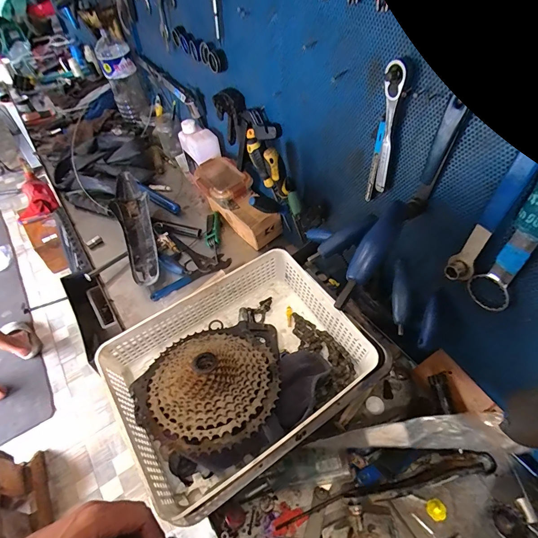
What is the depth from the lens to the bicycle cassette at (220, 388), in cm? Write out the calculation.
Opposite edges: (147, 390), (279, 390)
True size across the view ≈ 18.3 cm
Size in the image = 279 - 147 = 132 px
Focal length ≈ 340 px
Depth = focal length * true size / size in the image = 340 * 18.3 / 132 = 47.1 cm
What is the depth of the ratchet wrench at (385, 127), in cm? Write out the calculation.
Opposite edges: (398, 58), (377, 192)
True size across the view ≈ 18.3 cm
Size in the image = sqrt((398 - 377)^2 + (192 - 58)^2) = 136 px
Depth = focal length * true size / size in the image = 340 * 18.3 / 136 = 45.8 cm
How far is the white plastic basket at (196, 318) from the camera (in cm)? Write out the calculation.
Opposite edges: (150, 499), (362, 332)
True size across the view ≈ 39.7 cm
Size in the image = sqrt((362 - 150)^2 + (499 - 332)^2) = 270 px
Depth = focal length * true size / size in the image = 340 * 39.7 / 270 = 50.0 cm
